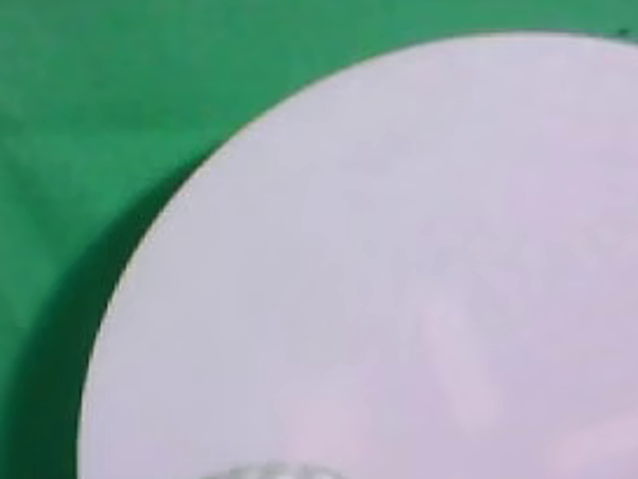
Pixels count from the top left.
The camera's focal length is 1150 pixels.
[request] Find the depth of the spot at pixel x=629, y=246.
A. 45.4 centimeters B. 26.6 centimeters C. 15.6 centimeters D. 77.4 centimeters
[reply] C.
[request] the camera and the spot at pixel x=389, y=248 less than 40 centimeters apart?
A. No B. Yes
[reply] B.
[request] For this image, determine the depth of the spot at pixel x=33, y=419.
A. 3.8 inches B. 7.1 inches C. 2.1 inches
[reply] B.
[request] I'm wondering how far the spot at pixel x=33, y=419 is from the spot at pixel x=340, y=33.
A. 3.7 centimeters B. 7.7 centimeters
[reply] B.
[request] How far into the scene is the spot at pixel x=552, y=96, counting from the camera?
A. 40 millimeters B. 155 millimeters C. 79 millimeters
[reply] B.
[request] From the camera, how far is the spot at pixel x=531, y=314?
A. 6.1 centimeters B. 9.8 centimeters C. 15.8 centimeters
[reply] C.
